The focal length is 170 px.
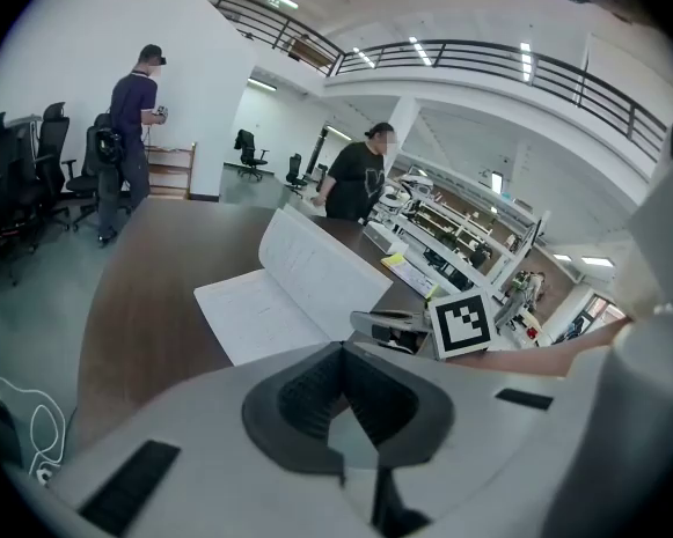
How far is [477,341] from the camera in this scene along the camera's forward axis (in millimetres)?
153

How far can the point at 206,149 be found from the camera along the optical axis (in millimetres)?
1593

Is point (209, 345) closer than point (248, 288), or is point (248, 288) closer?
point (209, 345)

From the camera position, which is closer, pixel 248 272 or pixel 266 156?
pixel 248 272

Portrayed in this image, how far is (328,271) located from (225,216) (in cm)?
49.3

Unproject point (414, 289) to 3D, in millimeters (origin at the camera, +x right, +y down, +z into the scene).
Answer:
(327, 90, 702)

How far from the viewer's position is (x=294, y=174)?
449.0 centimetres

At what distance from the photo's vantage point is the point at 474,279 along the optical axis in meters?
1.841

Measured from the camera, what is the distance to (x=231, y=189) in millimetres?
2935

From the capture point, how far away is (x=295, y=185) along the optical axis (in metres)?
4.911

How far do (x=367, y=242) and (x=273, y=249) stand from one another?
64.0cm

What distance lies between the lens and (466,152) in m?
2.831

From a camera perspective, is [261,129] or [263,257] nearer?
[263,257]

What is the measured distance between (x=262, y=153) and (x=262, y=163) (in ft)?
1.322

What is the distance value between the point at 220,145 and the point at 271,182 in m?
2.929

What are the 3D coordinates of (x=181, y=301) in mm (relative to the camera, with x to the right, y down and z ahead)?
(-292, 65, 266)

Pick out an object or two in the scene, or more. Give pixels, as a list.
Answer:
- book [289,289]

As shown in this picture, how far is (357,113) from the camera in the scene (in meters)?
3.806
